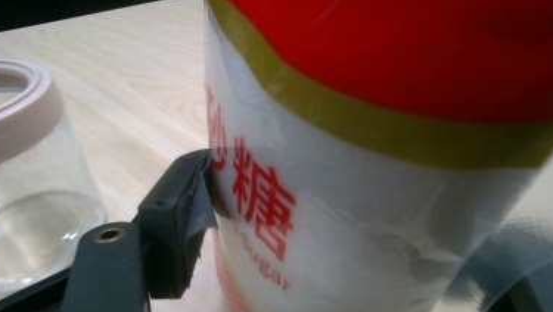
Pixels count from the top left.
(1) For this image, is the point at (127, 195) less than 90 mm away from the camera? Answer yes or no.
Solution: no
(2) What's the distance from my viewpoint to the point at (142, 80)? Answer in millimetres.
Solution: 343
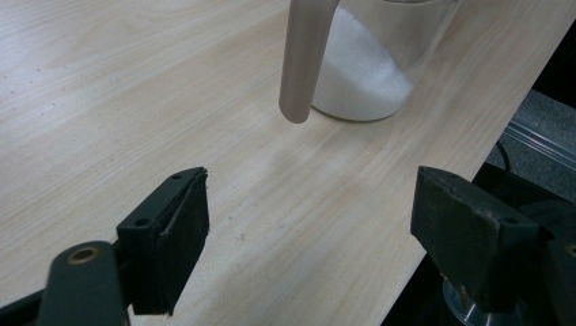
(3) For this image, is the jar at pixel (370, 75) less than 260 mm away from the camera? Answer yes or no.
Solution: yes
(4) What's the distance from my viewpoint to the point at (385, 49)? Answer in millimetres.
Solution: 147
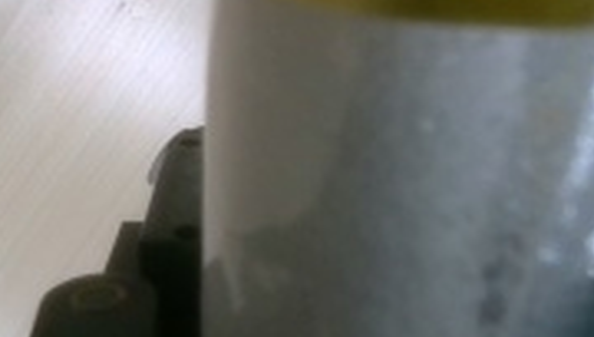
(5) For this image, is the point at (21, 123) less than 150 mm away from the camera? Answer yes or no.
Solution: no
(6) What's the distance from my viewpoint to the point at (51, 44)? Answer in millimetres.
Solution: 304
